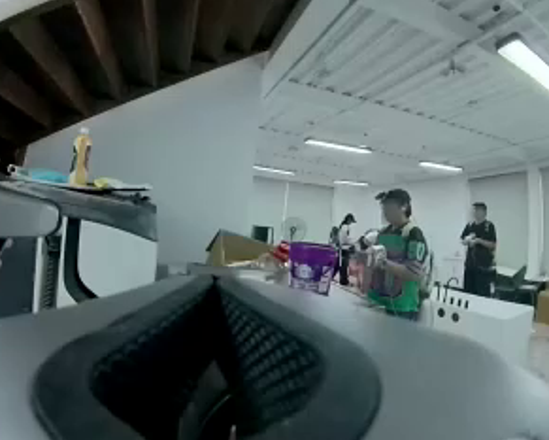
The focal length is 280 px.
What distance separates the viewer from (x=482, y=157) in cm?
501.6

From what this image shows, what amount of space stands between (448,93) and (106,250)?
3.554m

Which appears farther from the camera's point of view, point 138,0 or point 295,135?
point 295,135

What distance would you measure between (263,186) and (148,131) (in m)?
3.976

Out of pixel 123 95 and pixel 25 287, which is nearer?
pixel 25 287

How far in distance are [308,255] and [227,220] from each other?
50.52 inches

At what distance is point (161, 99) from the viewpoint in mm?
1868

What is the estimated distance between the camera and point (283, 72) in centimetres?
233.6

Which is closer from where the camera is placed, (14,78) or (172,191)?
(14,78)

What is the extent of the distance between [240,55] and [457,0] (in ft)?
5.610

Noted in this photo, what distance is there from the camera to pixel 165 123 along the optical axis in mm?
1897

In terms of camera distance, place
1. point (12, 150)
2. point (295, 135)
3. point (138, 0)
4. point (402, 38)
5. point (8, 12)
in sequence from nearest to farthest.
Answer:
point (8, 12) → point (138, 0) → point (12, 150) → point (402, 38) → point (295, 135)

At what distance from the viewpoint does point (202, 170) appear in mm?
2037

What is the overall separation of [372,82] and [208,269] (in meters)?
2.682

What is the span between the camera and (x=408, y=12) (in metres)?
1.473

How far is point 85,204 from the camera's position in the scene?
727 mm

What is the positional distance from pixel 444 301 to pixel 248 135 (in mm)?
2839

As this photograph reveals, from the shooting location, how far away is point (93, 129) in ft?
5.588

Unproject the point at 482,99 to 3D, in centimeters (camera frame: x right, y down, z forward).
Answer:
(250.1, -122.8, 288.9)

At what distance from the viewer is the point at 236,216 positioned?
7.130 feet

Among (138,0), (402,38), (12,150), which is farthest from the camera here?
(402,38)

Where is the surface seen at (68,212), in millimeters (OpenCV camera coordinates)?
(-559, 8, 672)

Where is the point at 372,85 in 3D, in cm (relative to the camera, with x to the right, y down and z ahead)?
(114.2, -141.6, 291.9)
